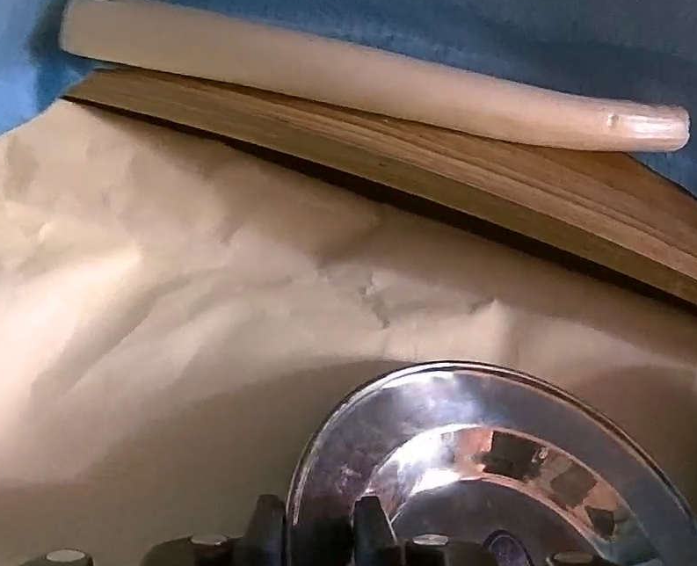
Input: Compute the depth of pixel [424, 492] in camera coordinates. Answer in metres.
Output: Around 0.183 metres
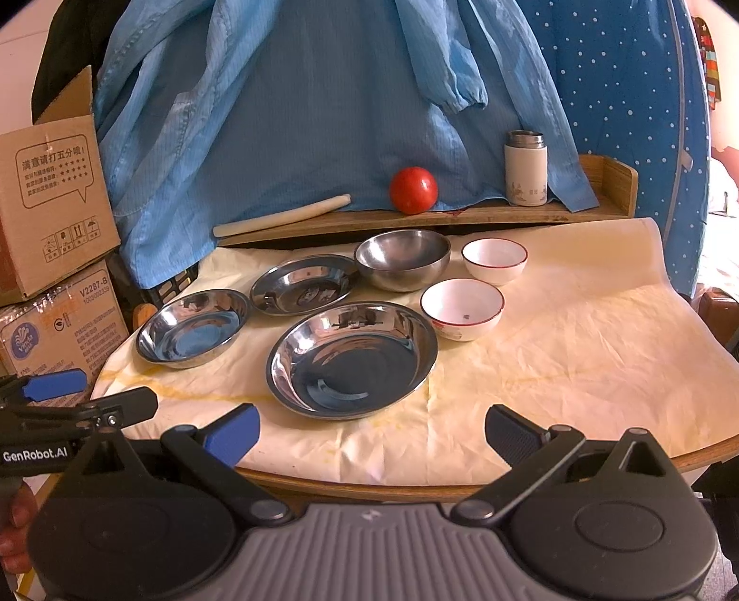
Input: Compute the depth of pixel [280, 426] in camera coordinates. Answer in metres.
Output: Around 0.294 metres
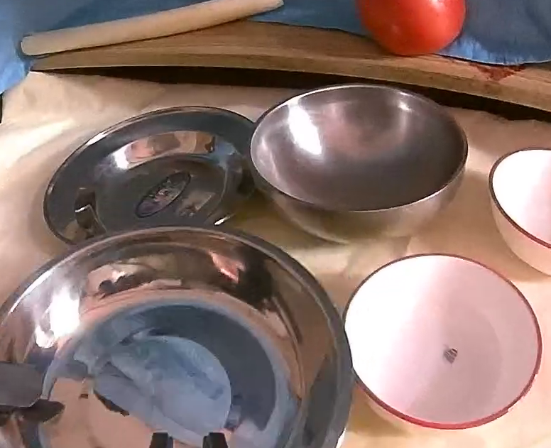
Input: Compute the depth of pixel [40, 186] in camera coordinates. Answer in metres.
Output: Around 0.400 metres
